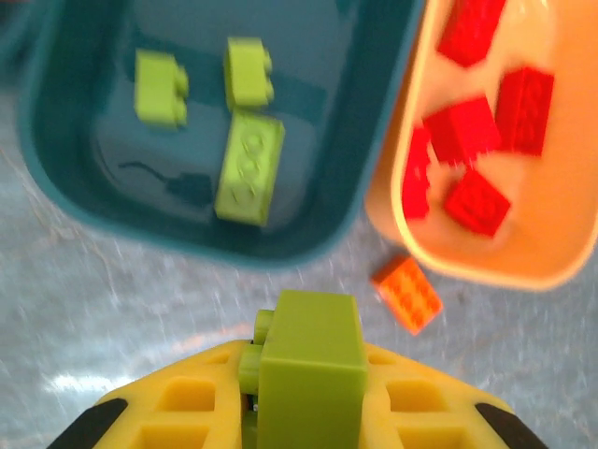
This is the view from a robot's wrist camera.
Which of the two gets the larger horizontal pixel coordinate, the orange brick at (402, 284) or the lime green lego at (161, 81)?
the orange brick
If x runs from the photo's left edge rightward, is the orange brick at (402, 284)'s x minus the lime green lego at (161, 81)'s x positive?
yes
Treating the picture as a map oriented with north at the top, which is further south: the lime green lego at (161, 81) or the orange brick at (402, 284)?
the orange brick
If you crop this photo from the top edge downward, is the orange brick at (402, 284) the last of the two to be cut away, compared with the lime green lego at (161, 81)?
yes
